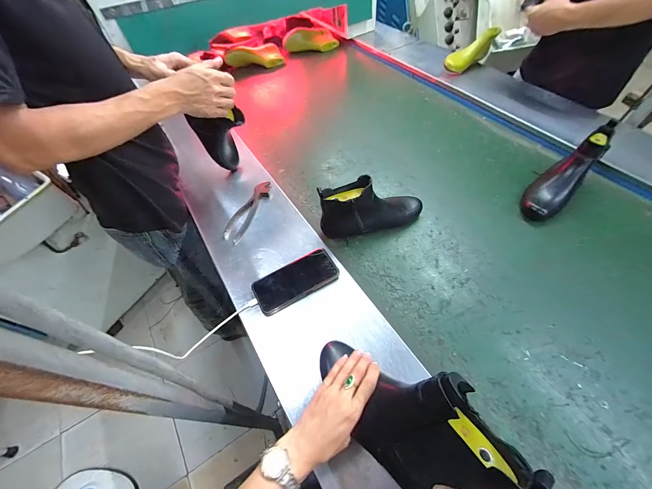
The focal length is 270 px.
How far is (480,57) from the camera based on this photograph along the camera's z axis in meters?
1.043

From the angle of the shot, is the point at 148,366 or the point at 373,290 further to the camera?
the point at 373,290

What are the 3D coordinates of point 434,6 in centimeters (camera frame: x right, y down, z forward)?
(53.7, -118.6, 136.2)

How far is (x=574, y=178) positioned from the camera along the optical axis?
2.126 ft

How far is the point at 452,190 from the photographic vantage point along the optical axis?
2.496 ft

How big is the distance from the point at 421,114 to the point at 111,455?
1.783 meters

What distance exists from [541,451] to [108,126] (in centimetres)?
83.5

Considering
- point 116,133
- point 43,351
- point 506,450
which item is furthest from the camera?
point 116,133

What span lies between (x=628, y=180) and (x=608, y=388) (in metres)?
0.556

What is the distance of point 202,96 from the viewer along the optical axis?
0.509 meters

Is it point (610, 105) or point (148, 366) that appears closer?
point (148, 366)

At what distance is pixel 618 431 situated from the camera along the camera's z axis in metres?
0.422

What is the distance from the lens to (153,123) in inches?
19.41

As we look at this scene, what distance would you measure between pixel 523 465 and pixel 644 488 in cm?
29.1

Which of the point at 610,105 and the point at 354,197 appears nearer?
the point at 354,197

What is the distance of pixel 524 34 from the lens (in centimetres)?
119.0

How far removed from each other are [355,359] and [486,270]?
37.4 cm

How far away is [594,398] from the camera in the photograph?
0.451 metres

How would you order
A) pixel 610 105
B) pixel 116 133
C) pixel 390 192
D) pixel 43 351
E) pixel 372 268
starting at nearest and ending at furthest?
pixel 43 351 < pixel 116 133 < pixel 372 268 < pixel 390 192 < pixel 610 105

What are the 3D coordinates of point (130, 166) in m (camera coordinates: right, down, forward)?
(-0.391, -0.155, 0.548)

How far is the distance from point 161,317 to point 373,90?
1491 mm

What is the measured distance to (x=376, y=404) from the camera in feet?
1.177

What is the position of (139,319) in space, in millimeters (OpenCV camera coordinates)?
(-928, 376, 1363)
